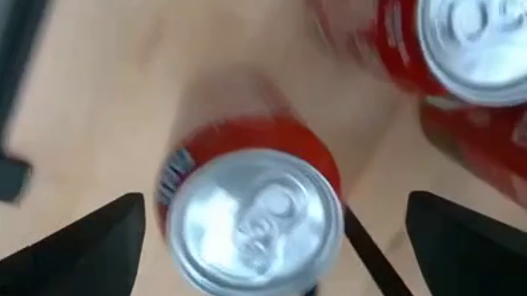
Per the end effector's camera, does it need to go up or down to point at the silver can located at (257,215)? Down.
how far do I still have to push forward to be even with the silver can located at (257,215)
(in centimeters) 1.5 cm.
